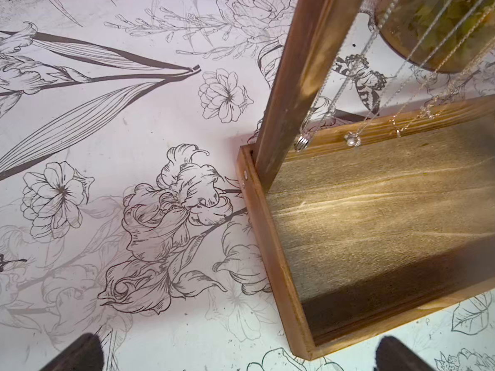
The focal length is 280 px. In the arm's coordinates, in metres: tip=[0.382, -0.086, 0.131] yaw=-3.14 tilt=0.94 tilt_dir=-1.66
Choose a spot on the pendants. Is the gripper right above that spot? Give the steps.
Pendants: pixel (351, 141)
Spot straight below the gripper: (220, 346)
Offset right in the image ≈ 0.114 m
Offset up in the image ≈ 0.157 m
Image right, in the arm's axes = (cos(yaw), sin(yaw)) = (cos(-3.14), sin(-3.14)) = (-1.000, -0.002)
Image up, in the arm's axes = (-sin(yaw), cos(yaw)) = (0.002, -1.000)
Move = offset right × image right + offset up × image up = 0.114 × (-1.000, -0.002) + 0.157 × (0.002, -1.000) = (-0.114, -0.157) m
Target = tip + move = (0.382, -0.086) + (-0.114, -0.157) = (0.268, -0.243) m
Length of the move = √((-0.114)² + (-0.157)²) = 0.194 m
Lined up (within 0.02 m)? 0.194 ≥ 0.02, so no
